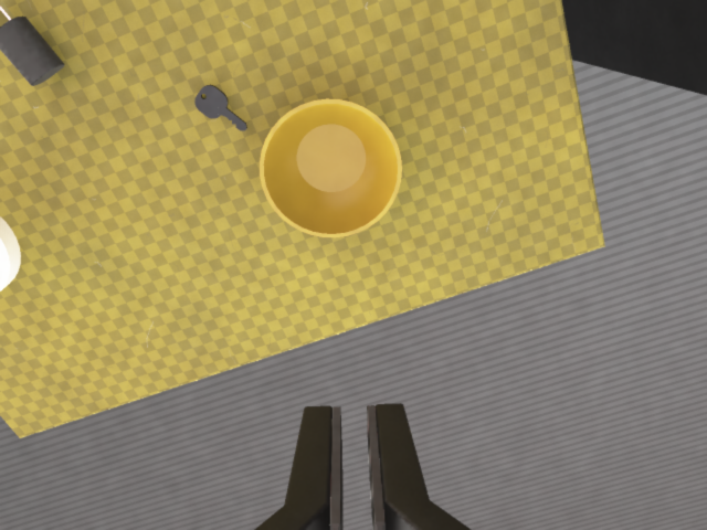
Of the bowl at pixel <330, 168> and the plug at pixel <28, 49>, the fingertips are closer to the bowl.
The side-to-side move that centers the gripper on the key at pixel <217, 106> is 94 millimetres left.
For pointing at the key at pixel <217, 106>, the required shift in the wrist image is up.
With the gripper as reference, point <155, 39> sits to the left.
